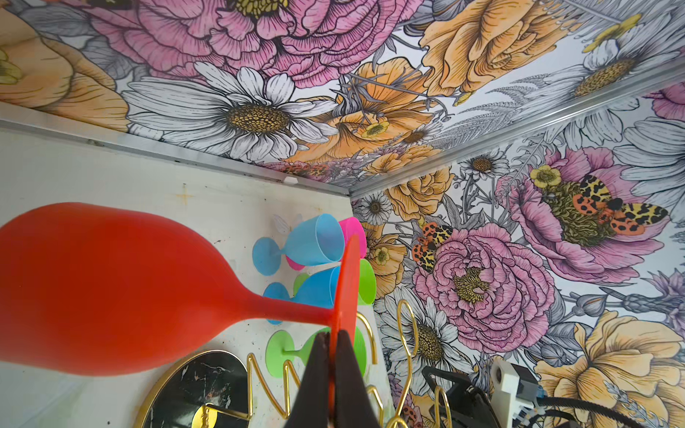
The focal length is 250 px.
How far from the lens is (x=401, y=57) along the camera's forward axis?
1.186 feet

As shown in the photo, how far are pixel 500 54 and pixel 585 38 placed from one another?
0.153m

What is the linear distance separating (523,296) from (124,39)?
933 millimetres

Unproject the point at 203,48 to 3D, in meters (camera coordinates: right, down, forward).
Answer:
(-0.159, -0.176, 0.271)

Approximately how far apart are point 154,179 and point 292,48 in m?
0.276

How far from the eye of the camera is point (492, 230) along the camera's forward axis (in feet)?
2.452

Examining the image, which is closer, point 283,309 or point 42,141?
point 283,309

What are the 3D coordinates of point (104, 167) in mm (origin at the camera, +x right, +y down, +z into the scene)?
(-320, -58, 319)

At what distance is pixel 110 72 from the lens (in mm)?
269

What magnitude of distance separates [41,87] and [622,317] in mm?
1111

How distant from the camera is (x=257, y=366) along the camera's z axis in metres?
0.433

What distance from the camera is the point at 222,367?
0.279 ft

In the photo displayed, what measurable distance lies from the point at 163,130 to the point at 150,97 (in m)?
0.077

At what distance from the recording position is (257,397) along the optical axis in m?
0.423

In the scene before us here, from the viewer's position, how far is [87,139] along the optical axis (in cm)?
31.5

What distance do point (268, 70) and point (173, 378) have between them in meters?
0.386

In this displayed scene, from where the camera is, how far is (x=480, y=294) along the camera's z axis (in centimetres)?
76.0

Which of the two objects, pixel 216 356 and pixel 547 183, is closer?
pixel 216 356

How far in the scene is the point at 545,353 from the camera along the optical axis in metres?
0.683

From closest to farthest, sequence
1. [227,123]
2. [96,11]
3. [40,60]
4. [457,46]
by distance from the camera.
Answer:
[96,11] < [40,60] < [457,46] < [227,123]

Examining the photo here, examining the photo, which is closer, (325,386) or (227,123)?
(325,386)

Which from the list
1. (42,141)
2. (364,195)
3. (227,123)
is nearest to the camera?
(42,141)

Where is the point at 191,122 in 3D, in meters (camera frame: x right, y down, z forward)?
(-0.241, -0.137, 0.381)
